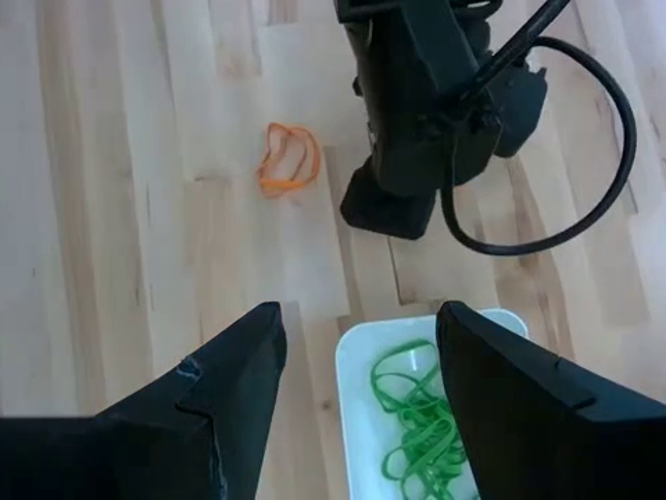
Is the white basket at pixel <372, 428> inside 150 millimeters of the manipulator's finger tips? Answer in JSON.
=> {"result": false}
